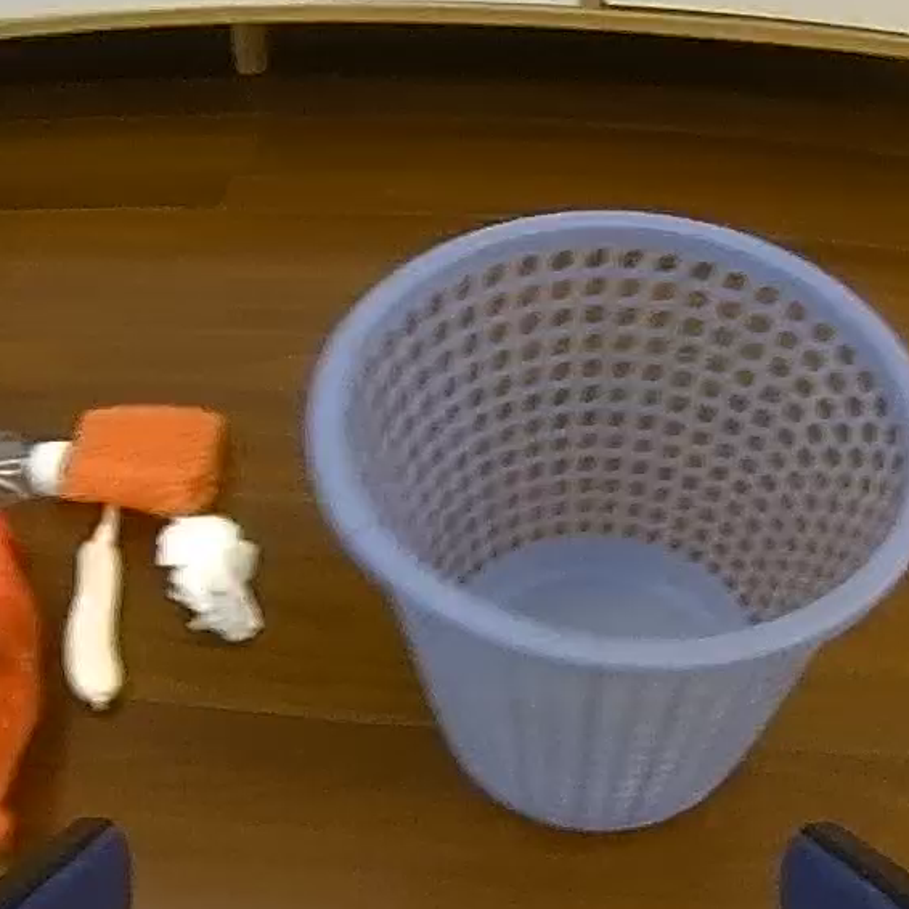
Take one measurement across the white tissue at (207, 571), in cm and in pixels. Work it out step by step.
Real size: about 6.6 cm
Edge pixels: (204, 515), (212, 634)
Size in the image = sqrt((212 - 204)^2 + (634 - 515)^2) = 119 px
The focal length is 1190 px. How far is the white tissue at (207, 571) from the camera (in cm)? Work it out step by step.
Distance from the camera = focal length * real size / size in the image = 1190 * 6.6 / 119 = 66.0 cm
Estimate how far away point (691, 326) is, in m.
0.52
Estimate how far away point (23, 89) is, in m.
1.03
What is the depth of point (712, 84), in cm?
99.9
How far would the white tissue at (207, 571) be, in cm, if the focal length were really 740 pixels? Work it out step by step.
Distance from the camera = focal length * real size / size in the image = 740 * 6.6 / 119 = 41.0 cm
